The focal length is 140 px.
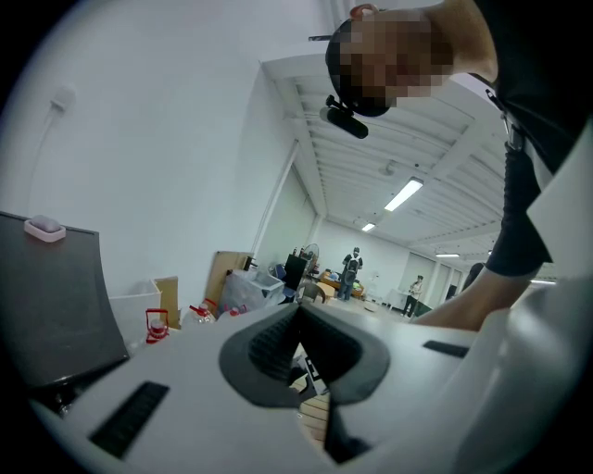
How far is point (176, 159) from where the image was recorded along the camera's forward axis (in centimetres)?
59.0

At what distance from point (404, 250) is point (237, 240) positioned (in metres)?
6.323

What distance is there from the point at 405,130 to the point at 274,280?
225.6cm

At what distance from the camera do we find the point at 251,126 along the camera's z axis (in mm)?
983

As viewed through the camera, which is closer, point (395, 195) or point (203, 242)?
point (203, 242)

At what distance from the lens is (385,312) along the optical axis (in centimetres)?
400.7

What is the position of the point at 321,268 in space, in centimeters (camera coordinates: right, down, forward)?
(95.8, 130.4, 554.6)

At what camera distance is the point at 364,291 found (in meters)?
5.087

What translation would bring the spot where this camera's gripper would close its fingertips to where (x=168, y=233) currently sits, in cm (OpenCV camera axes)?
(-81.1, -6.7, 58.1)

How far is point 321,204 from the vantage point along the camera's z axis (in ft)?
14.814

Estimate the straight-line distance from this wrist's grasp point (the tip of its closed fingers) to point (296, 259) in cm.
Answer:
254.1

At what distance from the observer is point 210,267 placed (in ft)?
3.669

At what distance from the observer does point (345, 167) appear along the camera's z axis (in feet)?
7.373

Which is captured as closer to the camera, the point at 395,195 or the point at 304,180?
the point at 395,195

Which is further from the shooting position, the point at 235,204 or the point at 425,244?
the point at 425,244

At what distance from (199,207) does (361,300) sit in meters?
5.470

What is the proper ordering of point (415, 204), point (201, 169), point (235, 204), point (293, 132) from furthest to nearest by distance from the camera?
point (415, 204)
point (293, 132)
point (235, 204)
point (201, 169)

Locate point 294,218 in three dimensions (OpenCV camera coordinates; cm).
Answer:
(-7.1, -40.4, 314.2)

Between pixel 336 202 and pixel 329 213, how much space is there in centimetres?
152.7

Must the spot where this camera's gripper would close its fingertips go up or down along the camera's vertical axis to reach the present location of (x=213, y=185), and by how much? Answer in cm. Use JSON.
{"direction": "up", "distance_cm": 42.1}

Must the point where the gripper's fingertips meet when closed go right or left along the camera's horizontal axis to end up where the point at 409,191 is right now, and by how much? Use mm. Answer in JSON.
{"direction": "right", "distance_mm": 1521}

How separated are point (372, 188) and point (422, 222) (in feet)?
5.634

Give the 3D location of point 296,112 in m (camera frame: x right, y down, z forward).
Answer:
(-0.004, -1.429, 1.312)

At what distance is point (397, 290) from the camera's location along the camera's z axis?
183.00 inches

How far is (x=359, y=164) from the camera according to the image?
200.4 cm

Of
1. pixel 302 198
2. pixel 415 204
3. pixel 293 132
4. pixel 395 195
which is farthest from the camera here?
pixel 302 198

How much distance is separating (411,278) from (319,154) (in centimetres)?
614.8
